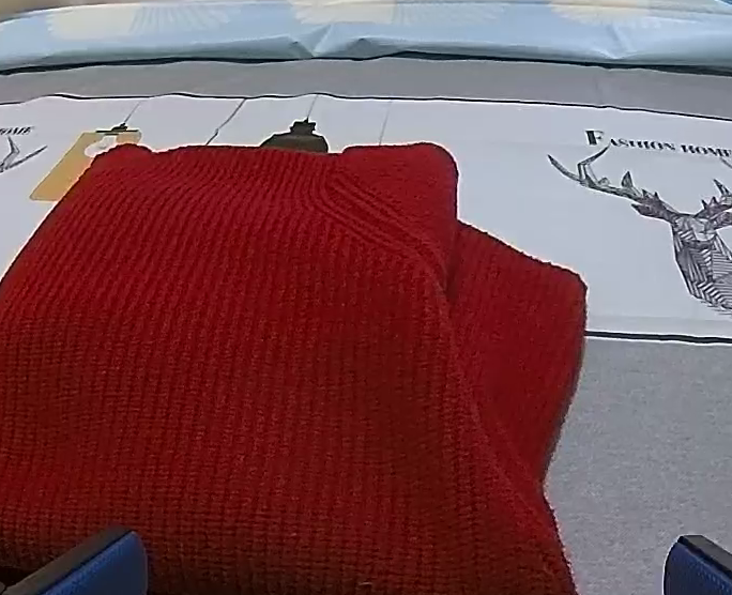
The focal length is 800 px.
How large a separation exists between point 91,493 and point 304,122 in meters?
0.468

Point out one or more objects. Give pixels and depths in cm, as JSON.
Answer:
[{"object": "light blue sheet", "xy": [521, 32], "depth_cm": 80.3}]

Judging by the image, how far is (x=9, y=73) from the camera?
829 millimetres

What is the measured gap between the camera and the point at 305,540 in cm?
24.7

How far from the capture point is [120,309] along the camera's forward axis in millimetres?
311

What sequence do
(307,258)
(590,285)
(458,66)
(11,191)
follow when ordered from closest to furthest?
(307,258), (590,285), (11,191), (458,66)

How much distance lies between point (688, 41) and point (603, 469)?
1.940 ft

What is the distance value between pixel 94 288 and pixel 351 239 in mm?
110

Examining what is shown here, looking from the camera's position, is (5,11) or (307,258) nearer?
(307,258)

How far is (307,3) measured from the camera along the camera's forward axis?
0.885 metres

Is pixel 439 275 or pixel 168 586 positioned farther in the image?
pixel 439 275

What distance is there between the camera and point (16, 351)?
302 millimetres

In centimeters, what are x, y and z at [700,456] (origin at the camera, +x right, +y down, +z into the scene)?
(15.9, 7.5, 35.4)

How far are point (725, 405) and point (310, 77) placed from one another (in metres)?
0.517

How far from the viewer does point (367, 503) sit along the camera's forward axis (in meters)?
0.255

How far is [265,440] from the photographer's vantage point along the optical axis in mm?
270

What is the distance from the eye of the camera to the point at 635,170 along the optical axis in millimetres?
588

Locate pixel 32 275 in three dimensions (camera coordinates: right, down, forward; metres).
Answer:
(-0.149, -0.011, 0.337)
